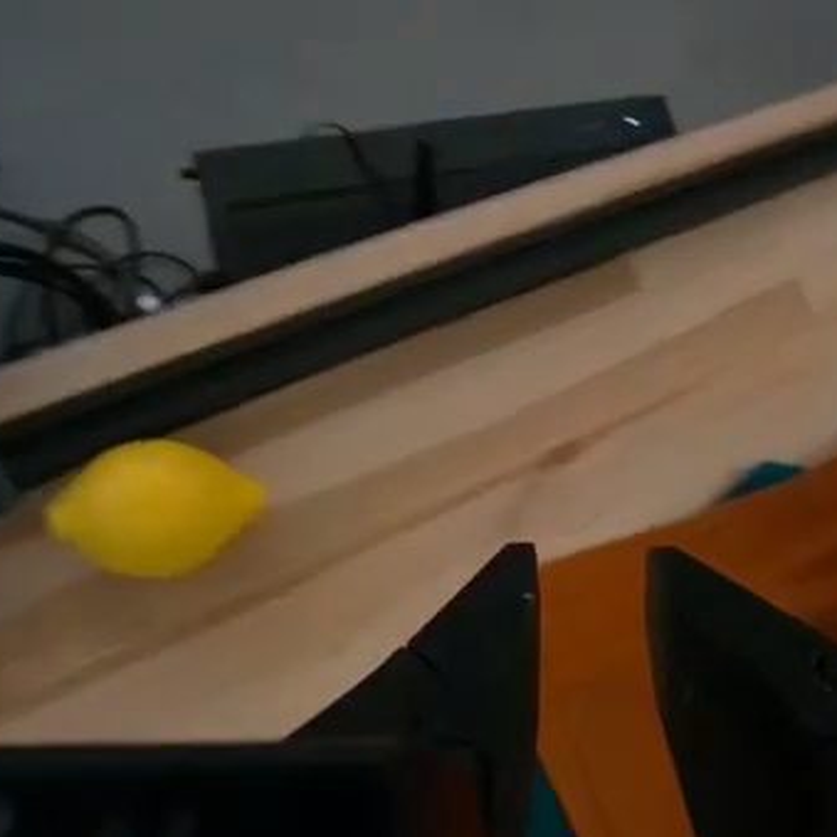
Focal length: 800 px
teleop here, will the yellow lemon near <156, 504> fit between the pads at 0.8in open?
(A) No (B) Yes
(A) No
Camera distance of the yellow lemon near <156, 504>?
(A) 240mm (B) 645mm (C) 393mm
(A) 240mm
